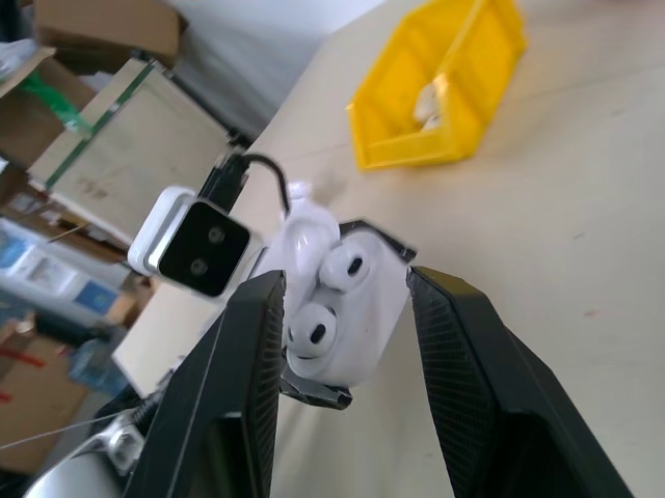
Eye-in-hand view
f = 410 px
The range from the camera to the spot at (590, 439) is 5.6 centimeters.
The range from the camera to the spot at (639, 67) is 28.5 centimeters.
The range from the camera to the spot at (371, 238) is 13.5 centimeters.
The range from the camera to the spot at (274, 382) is 7.7 centimeters.
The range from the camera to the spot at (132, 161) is 103.3 centimeters.
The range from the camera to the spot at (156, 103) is 105.6 centimeters.
